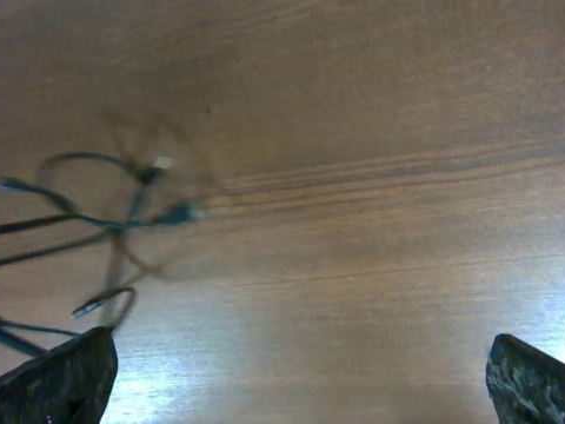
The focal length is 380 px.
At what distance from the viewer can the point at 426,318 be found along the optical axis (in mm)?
336

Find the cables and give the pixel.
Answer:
(47, 222)

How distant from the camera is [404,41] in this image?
0.32 m

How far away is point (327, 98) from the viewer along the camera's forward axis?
13.60 inches

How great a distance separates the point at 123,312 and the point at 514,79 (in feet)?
1.48

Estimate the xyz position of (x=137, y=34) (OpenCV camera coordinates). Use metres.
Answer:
(-0.149, -0.183, 0.401)

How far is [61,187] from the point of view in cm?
45.0

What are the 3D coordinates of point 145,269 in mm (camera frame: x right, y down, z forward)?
(-148, 62, 424)

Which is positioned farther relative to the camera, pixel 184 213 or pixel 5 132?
pixel 5 132

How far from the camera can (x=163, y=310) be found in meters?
0.42

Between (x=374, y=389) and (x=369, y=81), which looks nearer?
(x=369, y=81)

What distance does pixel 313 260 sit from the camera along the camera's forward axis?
0.36m

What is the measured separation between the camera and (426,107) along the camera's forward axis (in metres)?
0.32

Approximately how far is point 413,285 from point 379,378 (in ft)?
0.32

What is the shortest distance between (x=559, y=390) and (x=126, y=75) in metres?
0.44

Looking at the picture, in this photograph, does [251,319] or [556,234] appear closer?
[556,234]

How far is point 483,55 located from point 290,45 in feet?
0.55

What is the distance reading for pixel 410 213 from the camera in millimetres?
332
